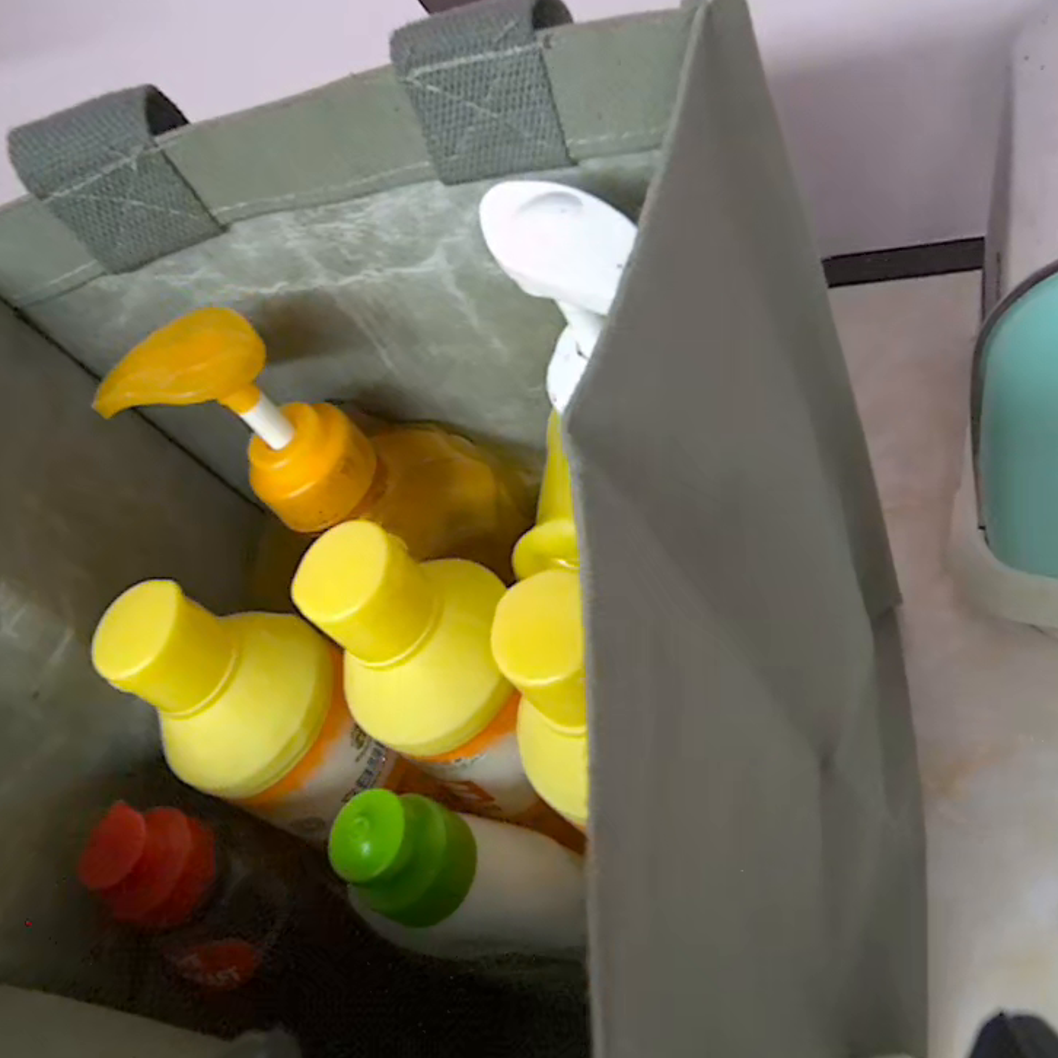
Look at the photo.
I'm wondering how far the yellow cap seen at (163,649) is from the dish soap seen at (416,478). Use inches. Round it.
4
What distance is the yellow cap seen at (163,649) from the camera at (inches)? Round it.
10
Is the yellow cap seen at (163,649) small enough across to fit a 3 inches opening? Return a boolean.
True
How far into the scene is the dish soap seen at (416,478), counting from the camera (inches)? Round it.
13
